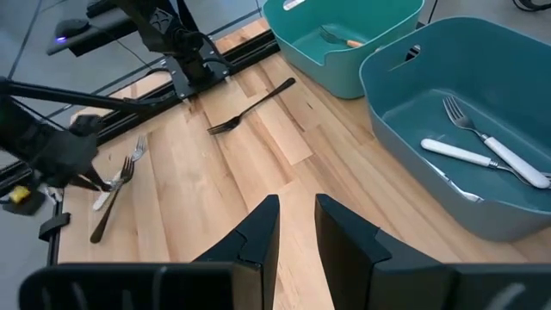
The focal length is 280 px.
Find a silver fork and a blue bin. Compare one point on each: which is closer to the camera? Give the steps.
Silver fork: at (532, 176), depth ≈ 34.0 cm
Blue bin: at (372, 21), depth ≈ 55.1 cm
Comparison: 34.0 < 55.1
Closer: silver fork
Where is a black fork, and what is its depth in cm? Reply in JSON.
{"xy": [126, 172], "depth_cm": 54.3}
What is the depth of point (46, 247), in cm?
49.9
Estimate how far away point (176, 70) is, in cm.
68.3
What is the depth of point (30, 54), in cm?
333.1
